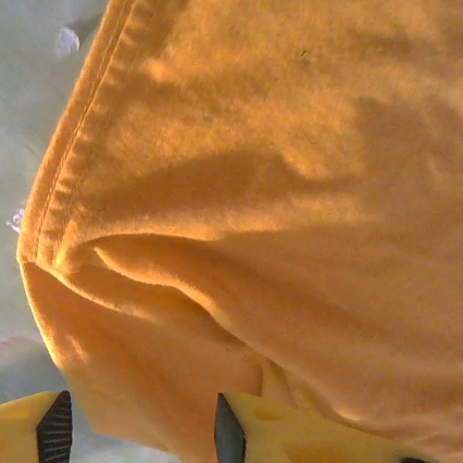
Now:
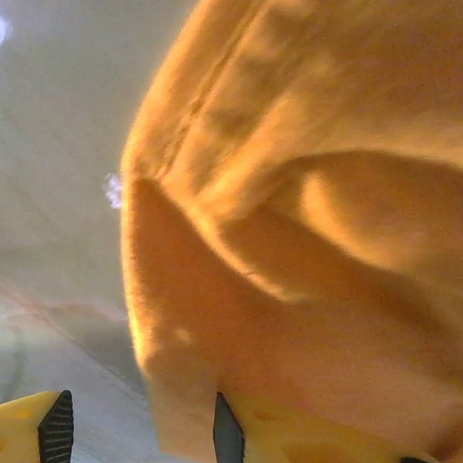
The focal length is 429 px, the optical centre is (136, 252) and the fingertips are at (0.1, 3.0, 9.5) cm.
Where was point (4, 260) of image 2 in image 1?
out of view
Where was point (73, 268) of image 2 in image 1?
[9, 315]
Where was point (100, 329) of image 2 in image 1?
[32, 350]
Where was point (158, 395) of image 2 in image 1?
[77, 386]
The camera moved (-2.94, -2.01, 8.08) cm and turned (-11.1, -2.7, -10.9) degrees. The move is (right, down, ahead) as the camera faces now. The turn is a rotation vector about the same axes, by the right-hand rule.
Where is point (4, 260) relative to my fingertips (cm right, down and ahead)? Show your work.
Same point in image 1: out of view, so can't triangulate
Depth: about 8.5 cm
Right of the camera = (x - centre x) * depth / focal length = (4 - 136) * 8.5 / 429 = -2.6 cm
Down from the camera = (y - centre y) * depth / focal length = (260 - 252) * 8.5 / 429 = 0.2 cm
From the fingertips = (right, down, depth) - fingertips = (-2.6, 0.2, 8.5) - (0.1, 3.0, 9.5) = (-2.7, -2.8, -1.0) cm
Is that point where the fingertips would close? no
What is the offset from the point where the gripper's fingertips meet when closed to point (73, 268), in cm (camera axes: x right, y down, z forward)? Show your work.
Same point in image 1: (9, 315)
Lens distortion: small
Without the rotation = (9, 315) rotated by (11.1, 2.7, 10.9) degrees = (30, 209)
Shift in y = 209 - 268 = -59 px
Pixels from centre = 209 - 252 = -43 px
Depth = (focal length * move down - pixels from centre * move ahead) / shift = (429 * (-2.01) - (-43) * 8.08) / (-59) = (-862.29 - (-347.44)) / (-59) = -514.85 / (-59) = 8.7 cm
Right of the camera = (x - centre x) * depth / focal length = (73 - 136) * 8.7 / 429 = -1.3 cm
Down from the camera = (y - centre y) * depth / focal length = (268 - 252) * 8.7 / 429 = 0.3 cm
From the fingertips = (right, down, depth) - fingertips = (-1.3, 0.3, 8.7) - (0.1, 3.0, 9.5) = (-1.4, -2.7, -0.8) cm
Is that point where the fingertips would close? no
